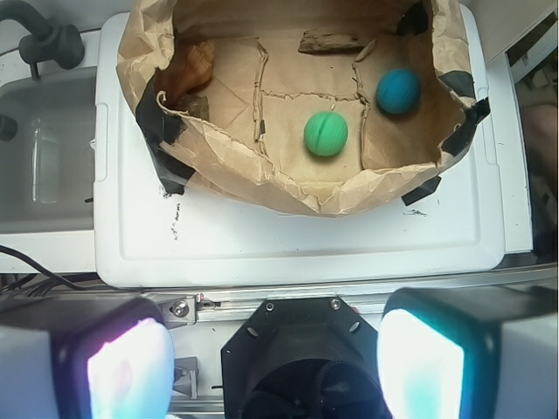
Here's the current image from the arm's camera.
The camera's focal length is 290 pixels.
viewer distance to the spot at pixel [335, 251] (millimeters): 281
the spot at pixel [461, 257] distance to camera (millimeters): 278
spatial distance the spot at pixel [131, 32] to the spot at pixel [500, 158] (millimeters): 361
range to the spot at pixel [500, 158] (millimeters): 286
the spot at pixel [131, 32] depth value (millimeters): 190
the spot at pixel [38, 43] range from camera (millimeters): 276
